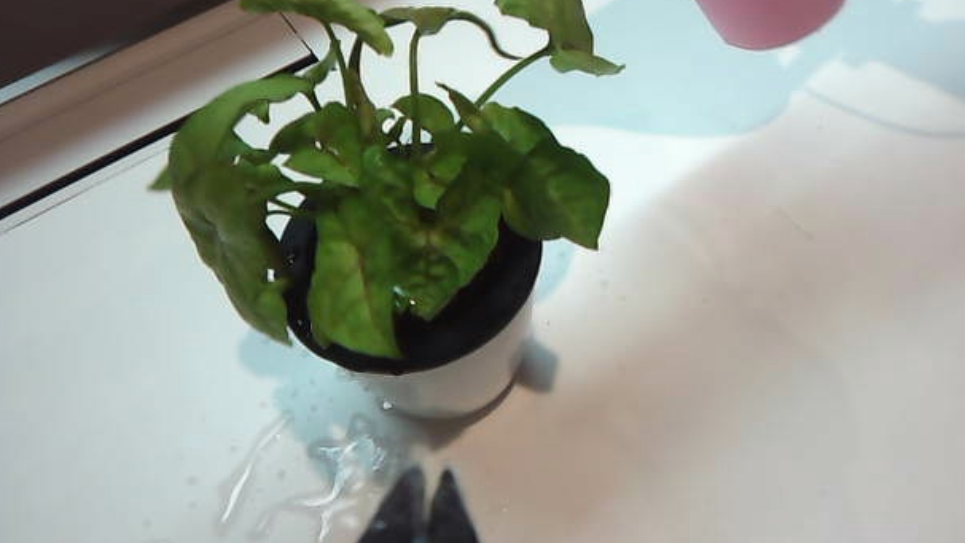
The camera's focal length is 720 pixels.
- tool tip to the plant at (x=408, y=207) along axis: 17.4 centimeters
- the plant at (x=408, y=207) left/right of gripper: Left
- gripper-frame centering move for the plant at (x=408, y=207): 2.7 centimeters left / 5.3 centimeters down
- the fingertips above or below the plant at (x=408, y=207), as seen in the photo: Below
